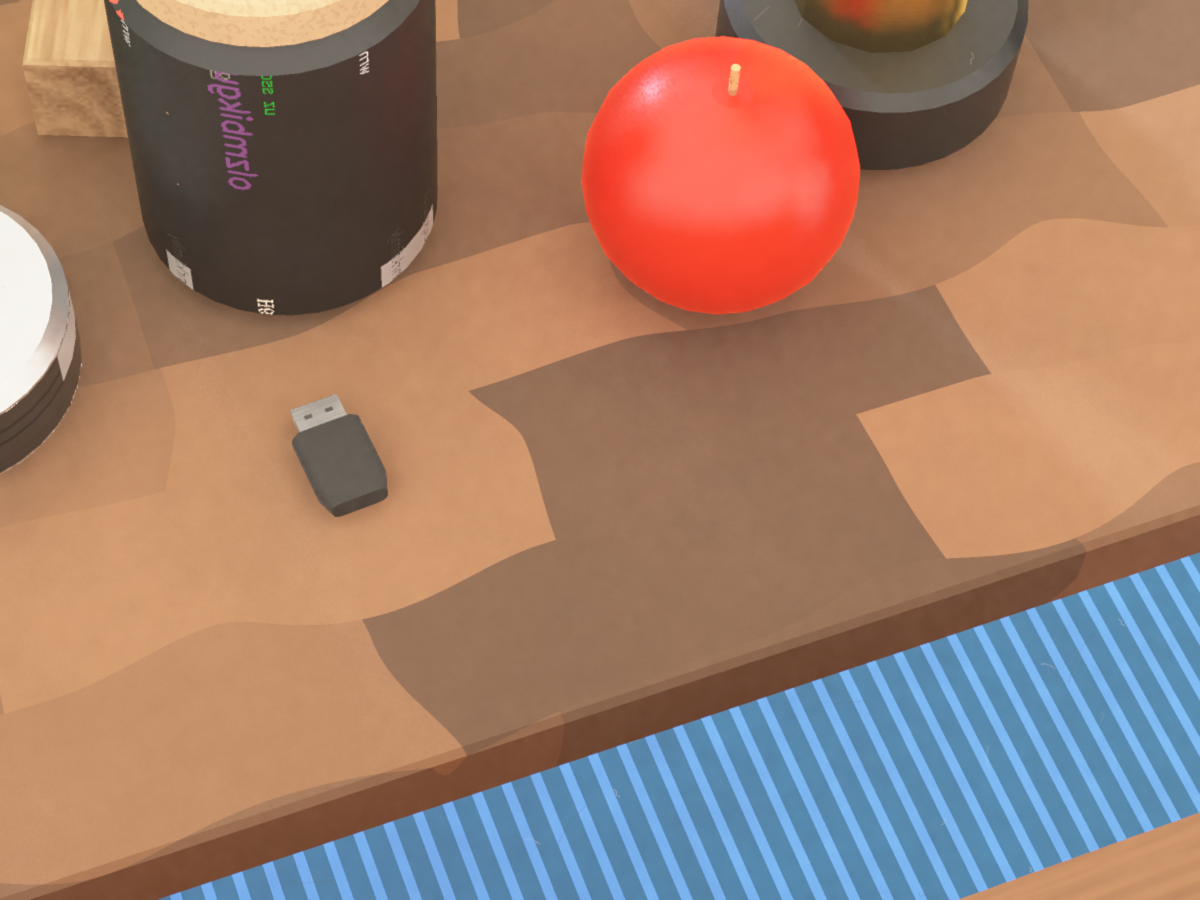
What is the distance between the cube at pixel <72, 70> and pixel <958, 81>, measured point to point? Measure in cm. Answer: 26.1
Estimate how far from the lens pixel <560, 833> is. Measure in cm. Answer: 158.4
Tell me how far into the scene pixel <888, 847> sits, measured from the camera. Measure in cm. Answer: 159.0
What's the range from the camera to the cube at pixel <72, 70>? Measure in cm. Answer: 72.0
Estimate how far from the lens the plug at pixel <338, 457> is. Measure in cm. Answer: 68.0
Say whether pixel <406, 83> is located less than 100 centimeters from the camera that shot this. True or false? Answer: true
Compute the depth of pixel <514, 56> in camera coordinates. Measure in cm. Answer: 77.2
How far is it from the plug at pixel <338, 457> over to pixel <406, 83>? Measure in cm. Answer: 10.5
